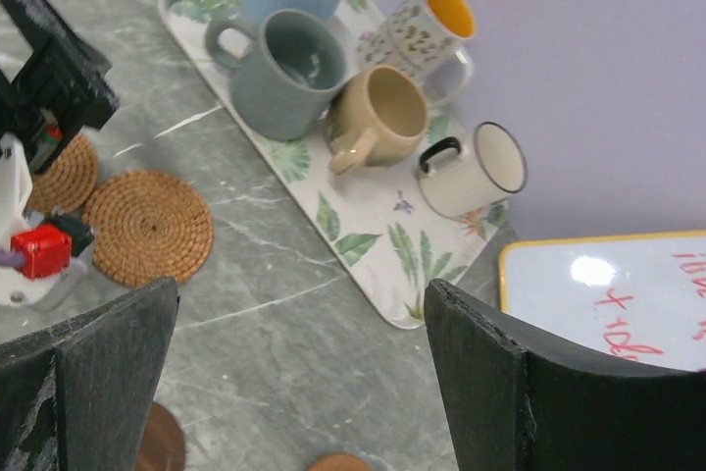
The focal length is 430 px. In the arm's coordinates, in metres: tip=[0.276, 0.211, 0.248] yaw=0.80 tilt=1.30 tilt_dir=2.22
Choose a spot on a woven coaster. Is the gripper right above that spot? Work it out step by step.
Woven coaster: pixel (145, 211)
Going straight down, the gripper lands at: (172, 356)
Offset right in the image: about -0.039 m
Offset up in the image: about 0.117 m
Image right, in the arm's axes = (cos(yaw), sin(yaw)) = (cos(0.80), sin(0.80)) = (0.697, 0.717)
Image up, in the arm's axes = (-sin(yaw), cos(yaw)) = (-0.717, 0.697)
Move = offset right * image right + offset up * image up = -0.039 * (0.697, 0.717) + 0.117 * (-0.717, 0.697) = (-0.111, 0.054) m
Goal = tip + move = (0.276, 0.211) + (-0.111, 0.054) = (0.165, 0.265) m
Length of the move = sqrt((-0.111)^2 + 0.054^2) = 0.123 m
Lined up (within 0.02 m)? 0.123 >= 0.02, so no
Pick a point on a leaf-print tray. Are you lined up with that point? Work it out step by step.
Leaf-print tray: pixel (399, 247)
Going straight down, the gripper lands at: (172, 356)
Offset right in the image: about 0.240 m
Offset up in the image: about 0.134 m
Image right, in the arm's axes = (cos(yaw), sin(yaw)) = (cos(0.80), sin(0.80)) = (0.697, 0.717)
Image up, in the arm's axes = (-sin(yaw), cos(yaw)) = (-0.717, 0.697)
Move = offset right * image right + offset up * image up = 0.240 * (0.697, 0.717) + 0.134 * (-0.717, 0.697) = (0.071, 0.265) m
Goal = tip + move = (0.276, 0.211) + (0.071, 0.265) = (0.347, 0.476) m
Length of the move = sqrt(0.071^2 + 0.265^2) = 0.274 m
Lined up (within 0.02 m)? 0.274 >= 0.02, so no
